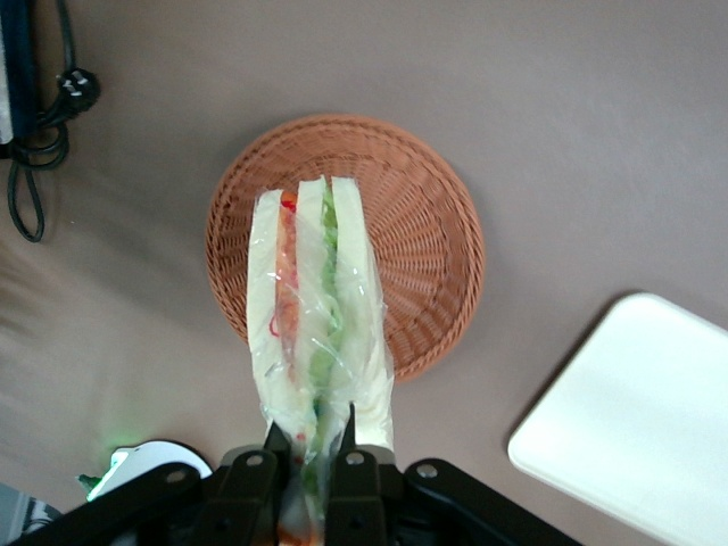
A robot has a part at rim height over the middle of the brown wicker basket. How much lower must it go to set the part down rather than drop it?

Approximately 43 mm.

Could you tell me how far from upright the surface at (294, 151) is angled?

Approximately 34°.

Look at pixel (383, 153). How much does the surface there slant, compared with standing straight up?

Approximately 34°.

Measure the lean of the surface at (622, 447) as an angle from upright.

Approximately 89°.

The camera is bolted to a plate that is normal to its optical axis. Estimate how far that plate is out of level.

Approximately 21°.

